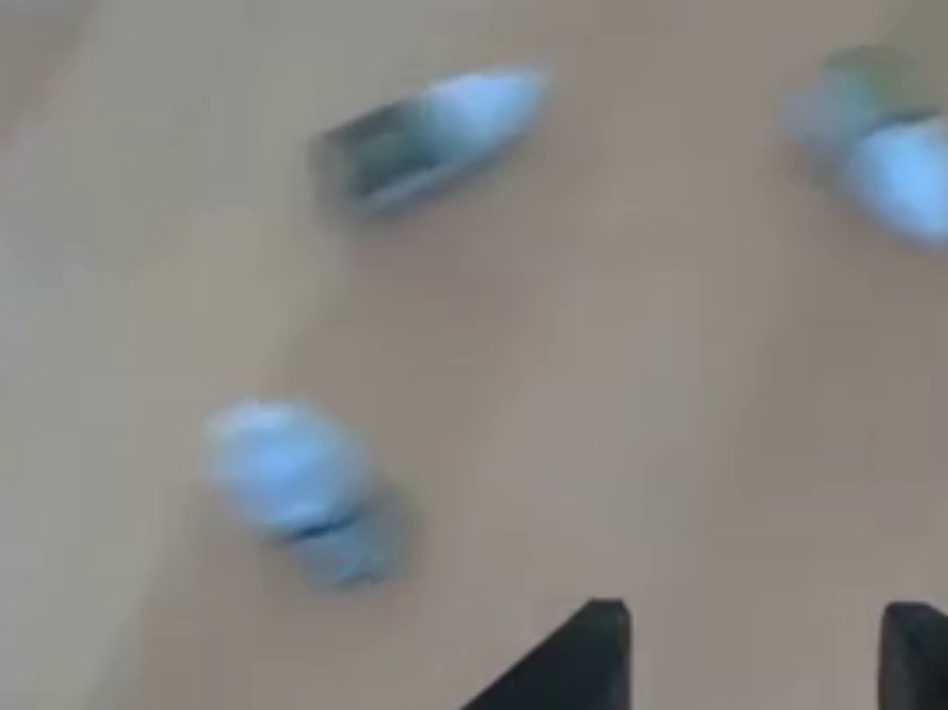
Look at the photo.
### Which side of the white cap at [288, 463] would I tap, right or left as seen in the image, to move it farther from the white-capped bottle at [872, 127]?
Right.

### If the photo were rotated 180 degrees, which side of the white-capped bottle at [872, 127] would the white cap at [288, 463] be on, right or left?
Right.

